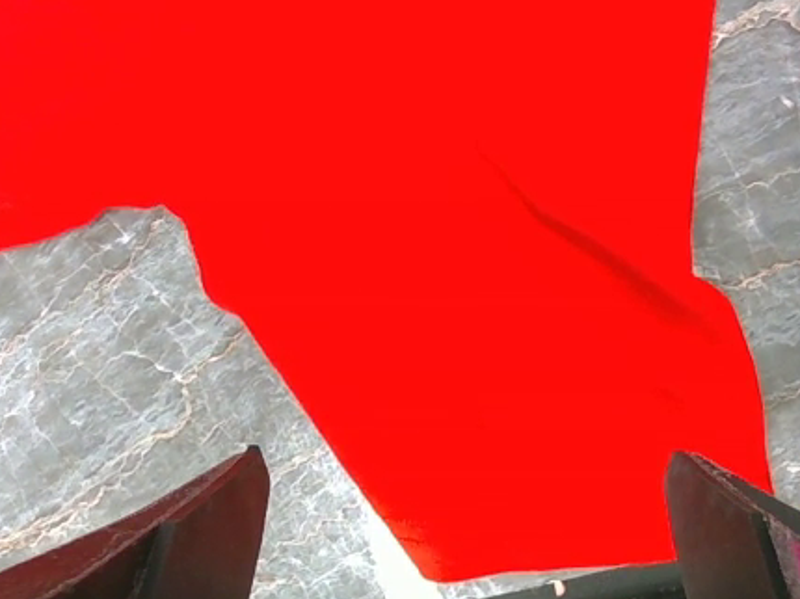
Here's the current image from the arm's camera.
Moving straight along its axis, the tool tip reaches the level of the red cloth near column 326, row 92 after 0.14 m.
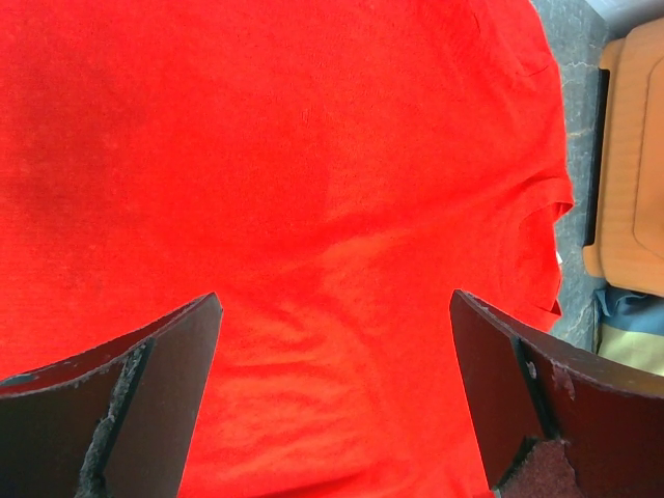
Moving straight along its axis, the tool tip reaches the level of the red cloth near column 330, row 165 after 0.15 m.
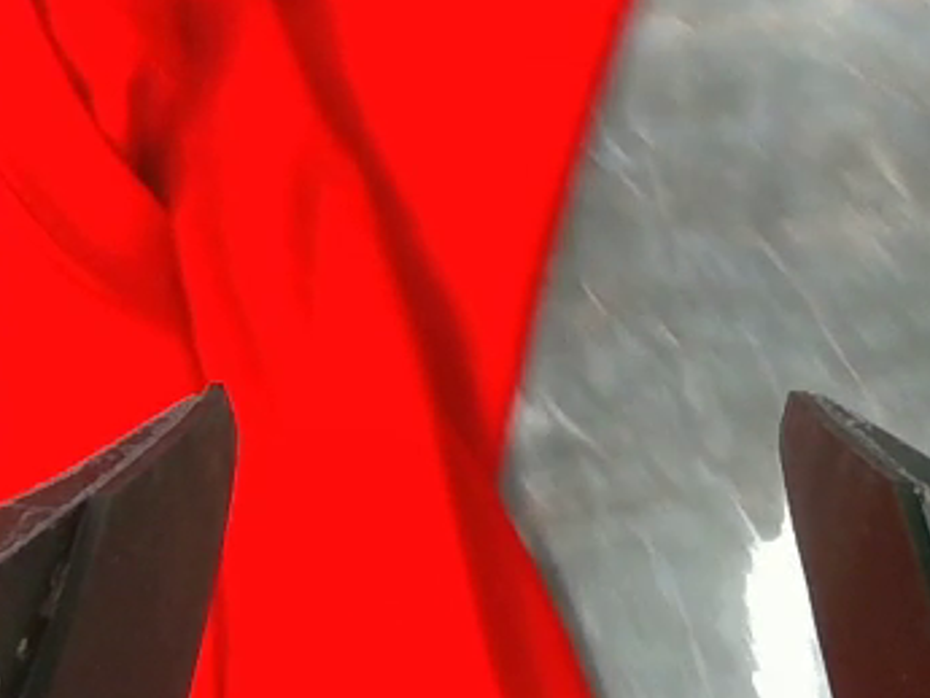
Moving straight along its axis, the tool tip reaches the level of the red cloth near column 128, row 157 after 0.08 m.
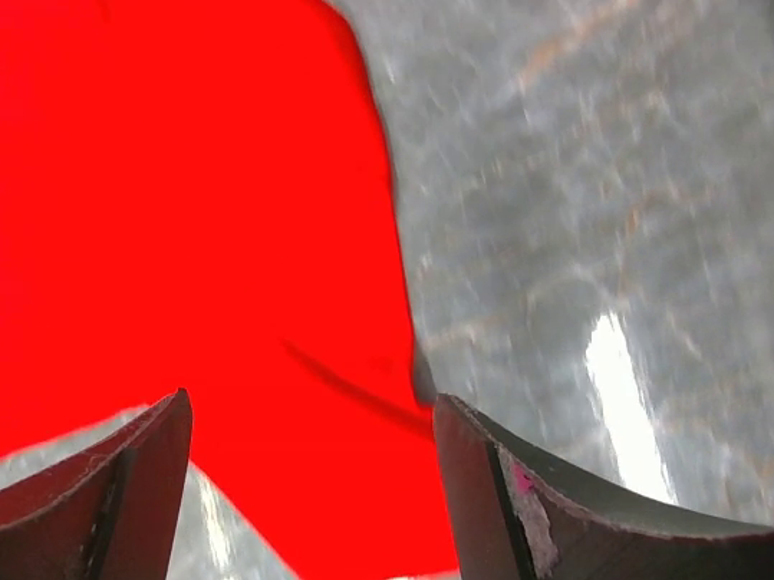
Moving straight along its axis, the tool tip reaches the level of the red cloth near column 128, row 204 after 0.20 m.
